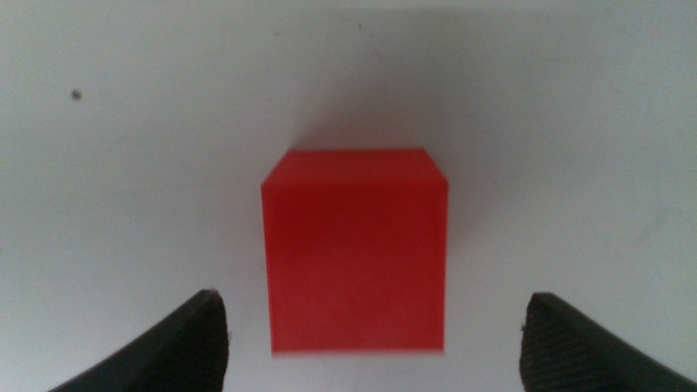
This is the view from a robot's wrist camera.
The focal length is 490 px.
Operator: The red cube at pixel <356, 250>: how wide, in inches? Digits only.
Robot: 2.0
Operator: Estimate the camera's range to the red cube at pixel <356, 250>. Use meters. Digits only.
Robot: 0.139
